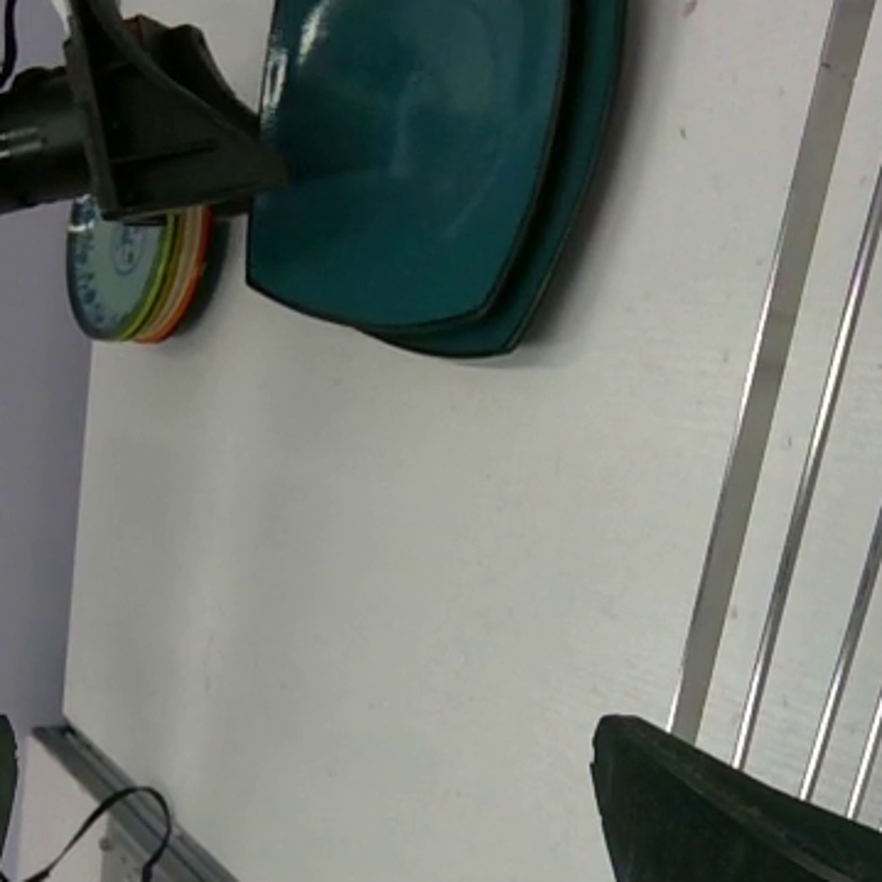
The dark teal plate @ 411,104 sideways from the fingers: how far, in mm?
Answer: right 53 mm
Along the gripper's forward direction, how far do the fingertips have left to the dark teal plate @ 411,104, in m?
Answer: 0.397 m
